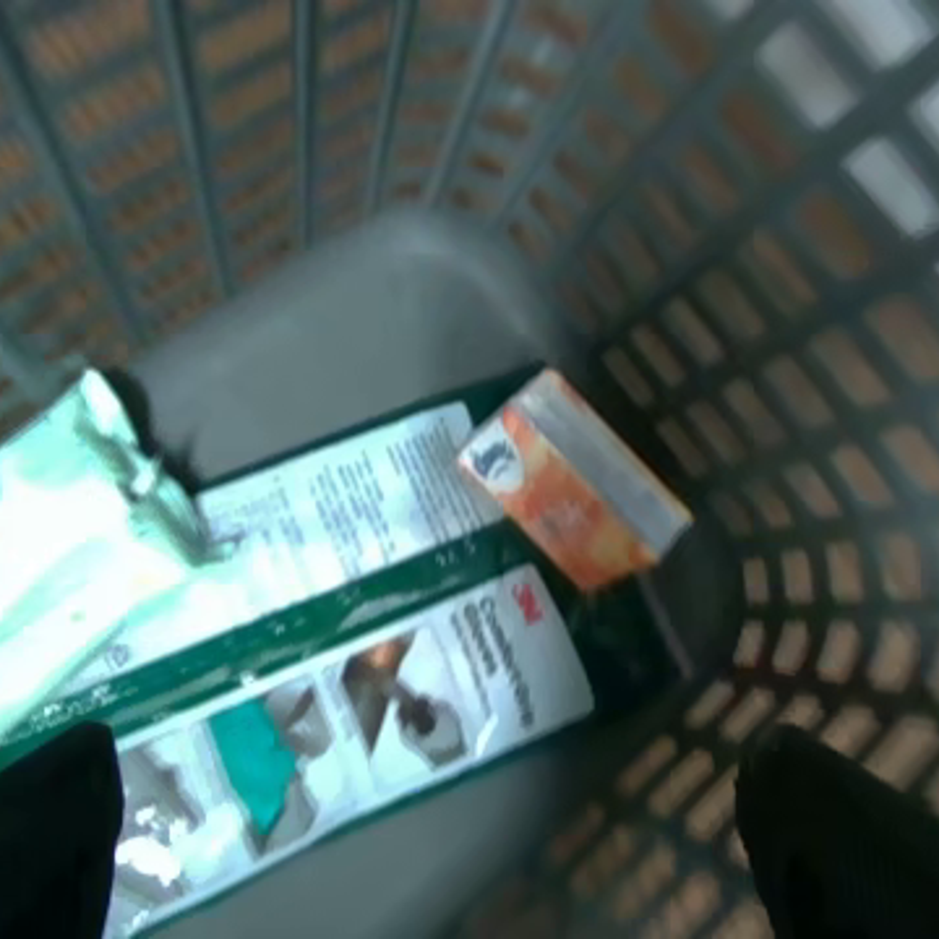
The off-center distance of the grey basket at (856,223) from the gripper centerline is 11.4 cm to the right.
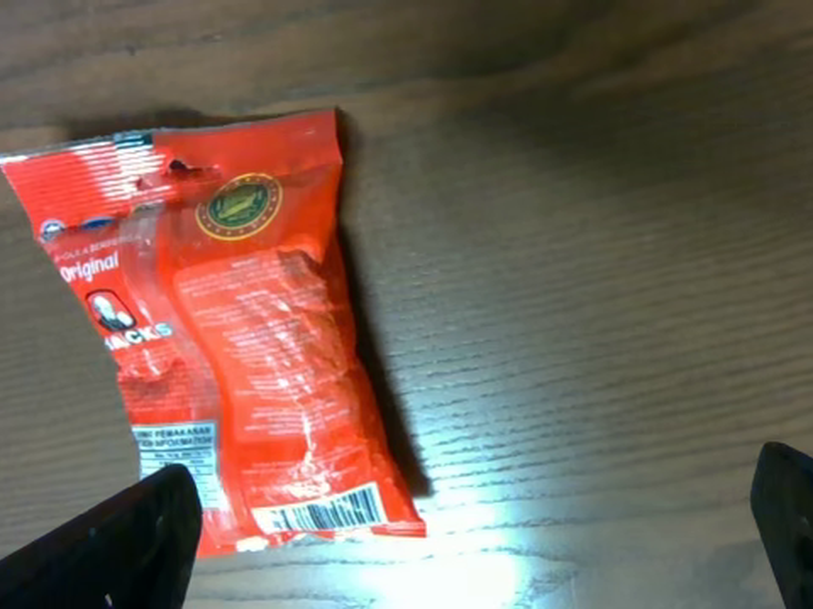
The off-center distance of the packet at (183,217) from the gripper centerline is 9.3 cm to the left.
